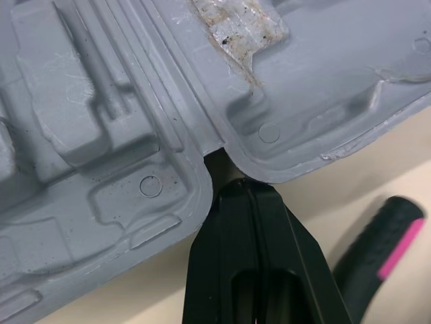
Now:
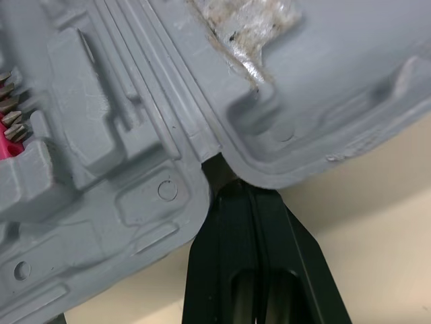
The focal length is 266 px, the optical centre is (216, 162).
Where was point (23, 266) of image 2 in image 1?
out of view
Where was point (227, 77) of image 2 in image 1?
moved
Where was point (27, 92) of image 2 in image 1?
out of view
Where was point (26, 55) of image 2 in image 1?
out of view
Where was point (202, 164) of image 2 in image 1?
moved
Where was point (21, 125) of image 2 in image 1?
out of view
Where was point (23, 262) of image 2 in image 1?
out of view
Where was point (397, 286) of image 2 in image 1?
out of view
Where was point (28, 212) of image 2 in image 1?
out of view
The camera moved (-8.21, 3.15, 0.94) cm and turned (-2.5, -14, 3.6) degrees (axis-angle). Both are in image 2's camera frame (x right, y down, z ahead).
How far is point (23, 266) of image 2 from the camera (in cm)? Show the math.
In image 1: out of view, so can't triangulate
Depth by eye ≈ 9.6 cm
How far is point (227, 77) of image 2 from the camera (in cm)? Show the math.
In image 1: it moved, so can't triangulate
Depth by eye ≈ 9.4 cm
